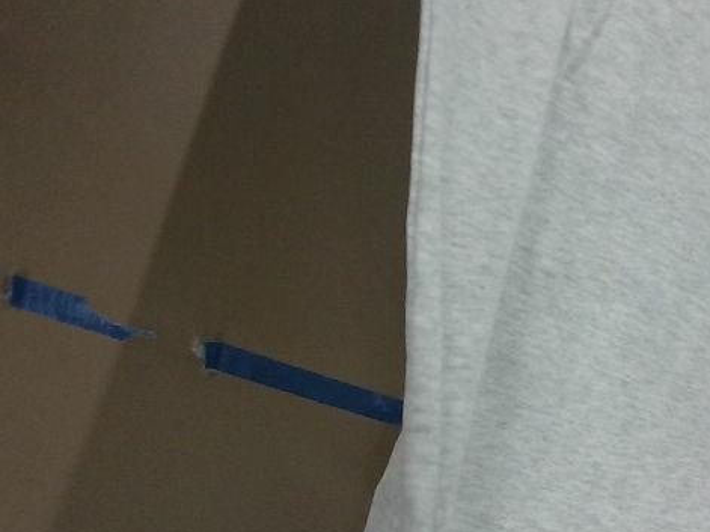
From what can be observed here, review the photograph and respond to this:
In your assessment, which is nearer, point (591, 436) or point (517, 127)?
point (517, 127)

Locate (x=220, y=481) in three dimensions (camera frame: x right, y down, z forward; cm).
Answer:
(-4.2, 6.8, 22.3)

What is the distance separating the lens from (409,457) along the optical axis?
0.528 feet

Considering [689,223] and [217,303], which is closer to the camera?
[217,303]

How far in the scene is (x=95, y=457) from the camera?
21.1 centimetres

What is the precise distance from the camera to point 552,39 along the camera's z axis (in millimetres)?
210

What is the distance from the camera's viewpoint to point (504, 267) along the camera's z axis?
205 millimetres

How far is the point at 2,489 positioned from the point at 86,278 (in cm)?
6.6

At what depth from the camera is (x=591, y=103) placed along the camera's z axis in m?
0.221

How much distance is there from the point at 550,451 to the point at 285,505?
0.298 ft

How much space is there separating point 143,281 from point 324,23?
9.5 centimetres

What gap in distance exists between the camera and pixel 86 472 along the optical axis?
8.29 inches

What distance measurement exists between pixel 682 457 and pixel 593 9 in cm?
16.0

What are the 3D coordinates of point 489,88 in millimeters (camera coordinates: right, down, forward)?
(38, -51, 200)

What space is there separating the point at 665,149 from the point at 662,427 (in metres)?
0.098

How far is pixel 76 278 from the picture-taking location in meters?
0.205

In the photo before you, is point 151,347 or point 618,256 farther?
point 618,256

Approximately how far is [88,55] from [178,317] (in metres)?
0.080

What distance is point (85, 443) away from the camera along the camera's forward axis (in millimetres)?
210

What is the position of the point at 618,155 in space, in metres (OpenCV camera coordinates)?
(0.086, -0.036, 0.228)

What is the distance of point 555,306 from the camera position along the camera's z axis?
228 mm
